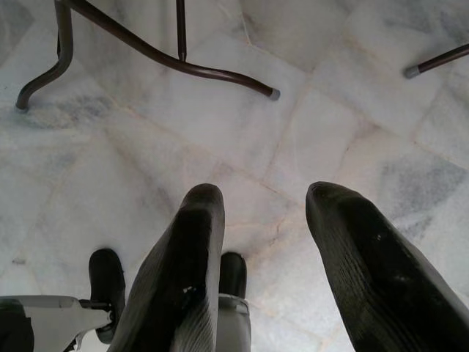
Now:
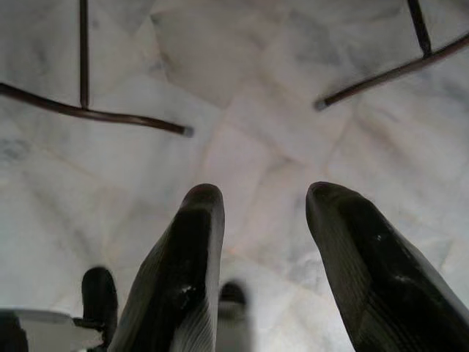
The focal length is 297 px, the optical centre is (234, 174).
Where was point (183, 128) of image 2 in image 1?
[270, 89]
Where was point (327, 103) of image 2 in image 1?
[421, 70]
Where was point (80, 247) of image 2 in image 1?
[164, 204]
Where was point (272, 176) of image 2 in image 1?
[360, 143]
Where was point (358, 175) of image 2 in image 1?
[450, 147]
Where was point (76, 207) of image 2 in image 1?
[160, 165]
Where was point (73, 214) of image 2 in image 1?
[157, 171]
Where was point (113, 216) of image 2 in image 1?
[198, 175]
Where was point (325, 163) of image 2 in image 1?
[415, 132]
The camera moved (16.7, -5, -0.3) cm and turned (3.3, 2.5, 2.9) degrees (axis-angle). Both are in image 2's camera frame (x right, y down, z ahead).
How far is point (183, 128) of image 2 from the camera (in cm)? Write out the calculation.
In image 1: (270, 89)
Lens distortion: small
With the camera's turn undone = (270, 89) rotated by (-3.3, -2.5, -2.9) degrees = (253, 106)
Shift in x = 253 - 183 = 70 px
Pixels from centre = 253 - 234 = 19 px
Depth = (focal length * move right - pixels from centre * move ahead) / shift = (297 * 16.7 - 19 * (-0.3)) / 70 = (4959.9 - (-5.7)) / 70 = 4965.6 / 70 = 70.9 cm
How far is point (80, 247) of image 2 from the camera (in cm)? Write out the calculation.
In image 1: (164, 204)
Lens distortion: small
With the camera's turn undone = (164, 204) rotated by (-3.3, -2.5, -2.9) degrees = (152, 226)
Shift in x = 152 - 80 = 72 px
Pixels from centre = 152 - 234 = -82 px
Depth = (focal length * move right - pixels from centre * move ahead) / shift = (297 * 16.7 - (-82) * (-0.3)) / 72 = (4959.9 - 24.6) / 72 = 4935.3 / 72 = 68.5 cm
